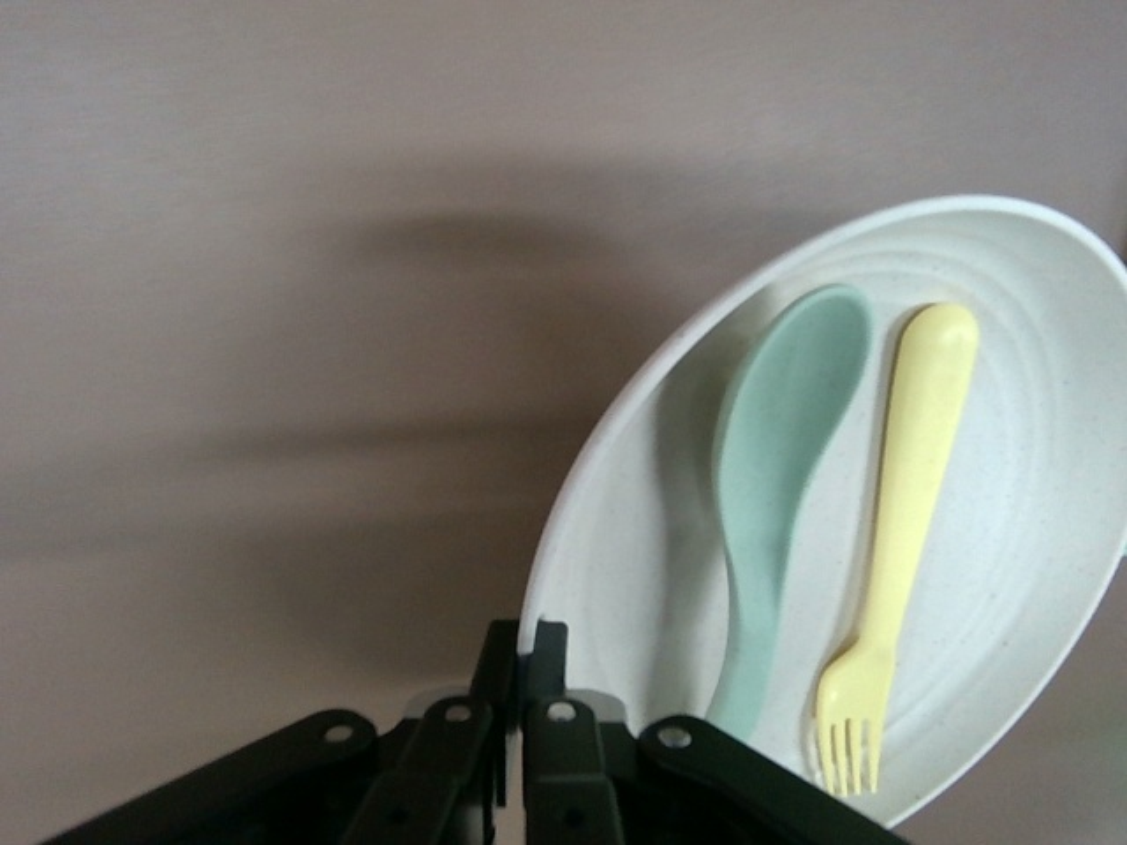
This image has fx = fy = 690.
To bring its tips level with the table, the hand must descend thirteen centimetres.
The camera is twenty-six centimetres above the table.
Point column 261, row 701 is zero centimetres above the table.
